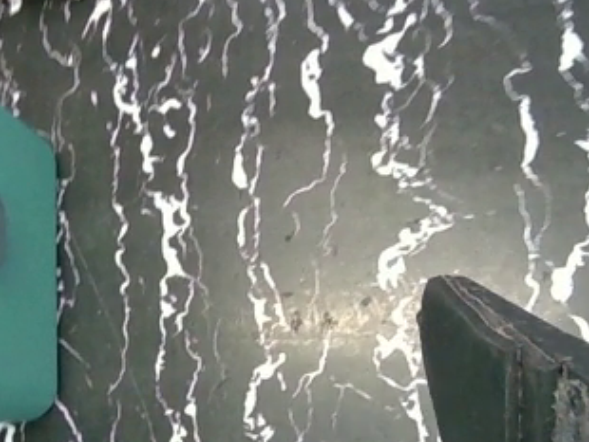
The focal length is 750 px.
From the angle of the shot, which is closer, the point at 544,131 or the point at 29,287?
the point at 29,287

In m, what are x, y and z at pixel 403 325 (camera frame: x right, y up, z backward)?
(0.069, -0.067, -0.489)

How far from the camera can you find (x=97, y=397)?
0.505 meters

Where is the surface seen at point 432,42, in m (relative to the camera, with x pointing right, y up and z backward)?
(0.097, 0.127, -0.536)

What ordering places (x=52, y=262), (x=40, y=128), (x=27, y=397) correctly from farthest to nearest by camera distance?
(x=40, y=128), (x=52, y=262), (x=27, y=397)

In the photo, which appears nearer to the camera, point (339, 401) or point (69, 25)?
point (339, 401)

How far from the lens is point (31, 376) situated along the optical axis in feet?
1.515

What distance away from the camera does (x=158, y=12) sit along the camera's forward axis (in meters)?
0.576

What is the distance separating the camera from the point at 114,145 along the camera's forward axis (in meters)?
0.552

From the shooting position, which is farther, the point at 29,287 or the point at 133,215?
the point at 133,215

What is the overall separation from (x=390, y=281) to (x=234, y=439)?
0.144m

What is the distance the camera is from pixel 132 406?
0.500m

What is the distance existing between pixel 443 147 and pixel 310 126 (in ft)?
0.305

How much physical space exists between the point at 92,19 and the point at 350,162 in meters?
0.241

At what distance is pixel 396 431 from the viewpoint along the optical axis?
47.3cm

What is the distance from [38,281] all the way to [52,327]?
3.5 cm

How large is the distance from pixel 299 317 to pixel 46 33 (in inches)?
12.17

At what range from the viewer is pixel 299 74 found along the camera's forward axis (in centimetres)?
54.5

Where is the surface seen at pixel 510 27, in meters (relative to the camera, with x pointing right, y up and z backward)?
(0.150, 0.136, -0.531)

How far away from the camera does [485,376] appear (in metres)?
0.116

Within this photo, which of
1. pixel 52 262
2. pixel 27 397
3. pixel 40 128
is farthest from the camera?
pixel 40 128

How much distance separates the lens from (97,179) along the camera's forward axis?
546 mm

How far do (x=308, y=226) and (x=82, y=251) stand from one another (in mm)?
165
